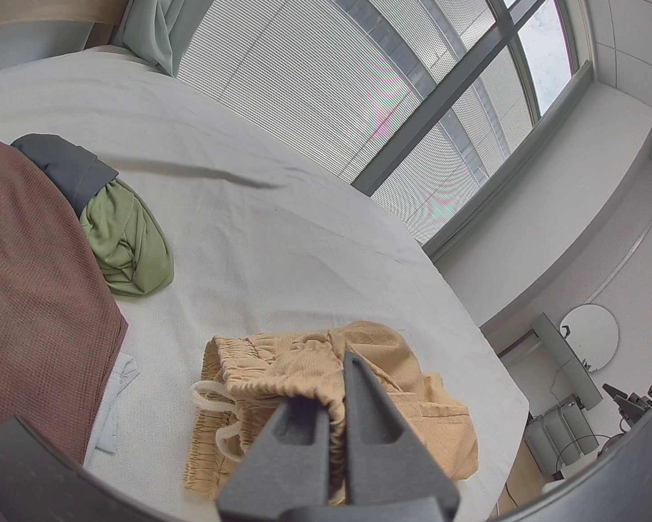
- i need the depth for the point at x=167, y=248
Give it in cm. Use a full sentence.
- The image puts the point at x=167, y=248 at a depth of 24.4 centimetres.
- distance camera the point at x=400, y=186
Give it in cm. Use a full sentence.
- Along the camera's viewing axis, the point at x=400, y=186 is 153.6 centimetres out.
- Which of these is closer to the viewer: the point at x=368, y=96 or the point at x=282, y=195? Use a full sentence.
- Depth-wise, of the point at x=368, y=96 and the point at x=282, y=195, the nearer is the point at x=282, y=195.
- distance camera the point at x=463, y=182
Give it in cm. Use a full sentence.
- Relative to the camera, the point at x=463, y=182 sits at a depth of 167.7 centimetres.
